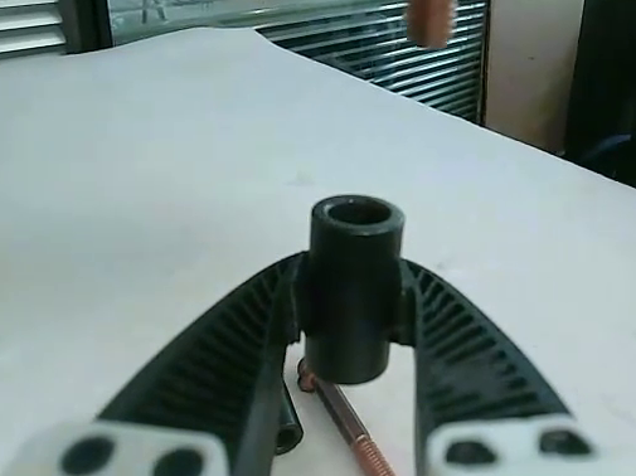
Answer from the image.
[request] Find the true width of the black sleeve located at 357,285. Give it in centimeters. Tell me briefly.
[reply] The black sleeve located at 357,285 measures 2.3 centimetres across.
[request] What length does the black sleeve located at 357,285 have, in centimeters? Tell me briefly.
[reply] At its longest, the black sleeve located at 357,285 measures roughly 4.3 centimetres.
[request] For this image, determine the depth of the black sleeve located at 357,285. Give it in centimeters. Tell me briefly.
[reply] The depth of the black sleeve located at 357,285 is 12.0 centimetres.
